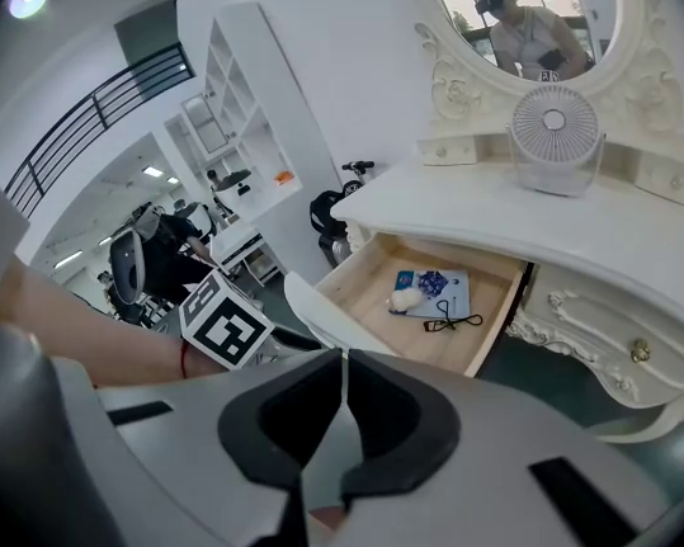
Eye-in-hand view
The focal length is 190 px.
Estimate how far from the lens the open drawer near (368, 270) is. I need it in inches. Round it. 18 in
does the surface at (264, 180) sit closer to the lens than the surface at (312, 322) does no
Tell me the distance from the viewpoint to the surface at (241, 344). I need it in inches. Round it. 7 in
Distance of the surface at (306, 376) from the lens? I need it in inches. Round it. 3 in
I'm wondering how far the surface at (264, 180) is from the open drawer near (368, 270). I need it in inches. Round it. 61 in
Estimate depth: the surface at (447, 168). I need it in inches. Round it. 17 in
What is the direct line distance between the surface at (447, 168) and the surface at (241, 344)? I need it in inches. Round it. 23 in
